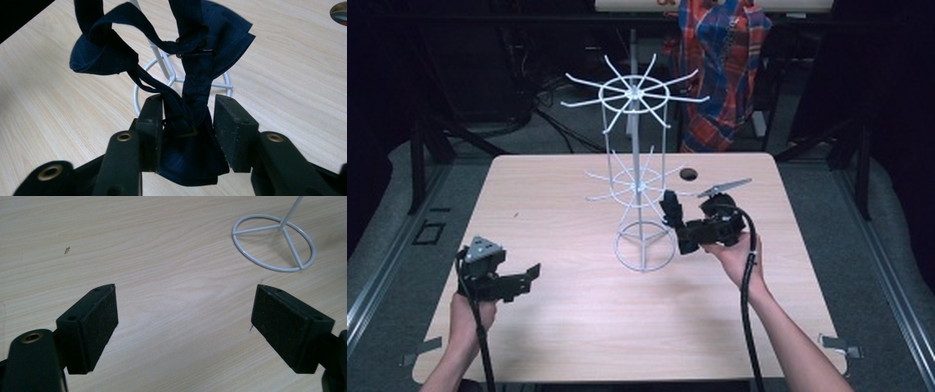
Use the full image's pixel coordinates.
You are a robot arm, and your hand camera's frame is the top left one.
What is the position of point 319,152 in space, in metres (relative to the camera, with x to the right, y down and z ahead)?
(0.151, 0.057, 0.183)

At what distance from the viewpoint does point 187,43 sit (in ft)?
0.293

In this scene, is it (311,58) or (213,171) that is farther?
(311,58)

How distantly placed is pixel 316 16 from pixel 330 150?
0.624 feet

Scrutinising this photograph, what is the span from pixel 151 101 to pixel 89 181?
47mm

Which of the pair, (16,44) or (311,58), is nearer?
(311,58)

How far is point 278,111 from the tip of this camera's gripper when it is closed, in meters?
0.151

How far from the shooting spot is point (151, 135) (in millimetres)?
73

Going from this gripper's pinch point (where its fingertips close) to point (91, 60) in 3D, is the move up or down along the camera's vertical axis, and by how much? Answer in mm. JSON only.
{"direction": "up", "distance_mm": 23}

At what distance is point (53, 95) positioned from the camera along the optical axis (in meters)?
0.302

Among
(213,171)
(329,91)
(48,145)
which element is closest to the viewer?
(213,171)

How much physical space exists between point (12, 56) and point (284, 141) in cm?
50.7

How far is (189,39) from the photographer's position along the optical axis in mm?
89

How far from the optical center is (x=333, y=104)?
0.654 ft

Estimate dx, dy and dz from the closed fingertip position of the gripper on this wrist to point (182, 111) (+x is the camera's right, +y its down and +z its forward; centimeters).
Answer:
(-0.3, 0.1, -1.0)

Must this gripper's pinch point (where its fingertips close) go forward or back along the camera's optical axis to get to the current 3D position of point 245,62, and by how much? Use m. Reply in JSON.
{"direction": "forward", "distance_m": 0.135}

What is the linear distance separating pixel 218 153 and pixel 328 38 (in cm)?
25.1

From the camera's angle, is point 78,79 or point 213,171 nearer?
point 213,171

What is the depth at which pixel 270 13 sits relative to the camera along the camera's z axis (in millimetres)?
274

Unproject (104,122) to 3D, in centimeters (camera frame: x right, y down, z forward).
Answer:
(-9.9, 3.6, 25.6)

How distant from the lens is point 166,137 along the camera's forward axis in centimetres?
10.6

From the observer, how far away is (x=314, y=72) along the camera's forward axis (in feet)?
0.721

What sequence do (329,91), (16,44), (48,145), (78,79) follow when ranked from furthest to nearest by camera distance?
(16,44)
(78,79)
(48,145)
(329,91)

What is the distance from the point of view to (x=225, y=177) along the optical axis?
0.191 m

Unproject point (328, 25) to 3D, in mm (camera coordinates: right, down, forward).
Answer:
(214, -100, 244)

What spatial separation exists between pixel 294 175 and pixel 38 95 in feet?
1.239

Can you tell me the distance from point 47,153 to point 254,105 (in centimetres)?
29.4
